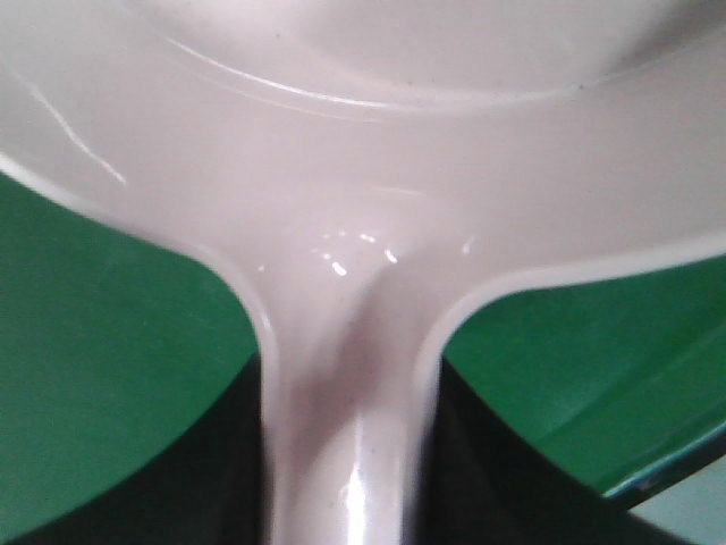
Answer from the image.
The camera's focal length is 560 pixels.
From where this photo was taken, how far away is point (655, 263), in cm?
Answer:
Looks like 13.7cm.
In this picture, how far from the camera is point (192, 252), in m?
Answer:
The camera is 0.137m from point (192, 252).
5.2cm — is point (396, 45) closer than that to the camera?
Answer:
No.
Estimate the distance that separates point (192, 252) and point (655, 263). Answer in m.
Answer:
Approximately 0.112m.
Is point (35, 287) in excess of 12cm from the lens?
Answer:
Yes.
